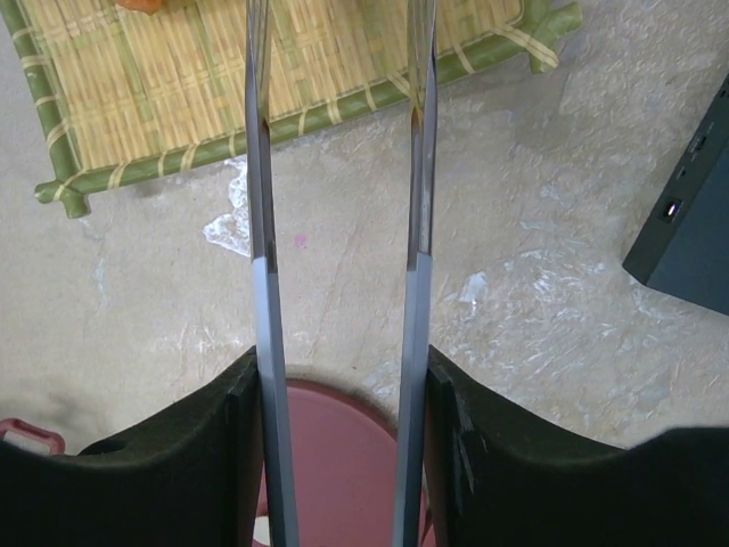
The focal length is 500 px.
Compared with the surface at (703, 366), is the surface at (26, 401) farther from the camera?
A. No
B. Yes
B
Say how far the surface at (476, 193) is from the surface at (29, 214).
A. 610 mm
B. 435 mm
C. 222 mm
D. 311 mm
C
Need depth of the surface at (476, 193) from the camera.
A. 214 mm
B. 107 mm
A
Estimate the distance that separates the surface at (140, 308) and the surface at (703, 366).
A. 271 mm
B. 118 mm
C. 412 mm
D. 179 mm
A
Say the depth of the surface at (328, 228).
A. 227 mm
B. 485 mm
A
